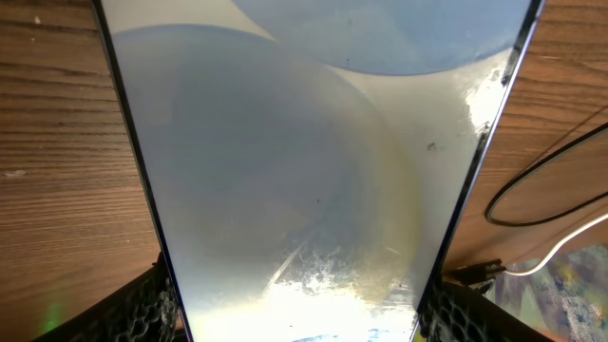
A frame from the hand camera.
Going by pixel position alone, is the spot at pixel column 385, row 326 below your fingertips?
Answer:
yes
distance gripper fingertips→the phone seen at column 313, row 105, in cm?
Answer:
approx 5.6 cm
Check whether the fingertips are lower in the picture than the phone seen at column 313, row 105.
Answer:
yes
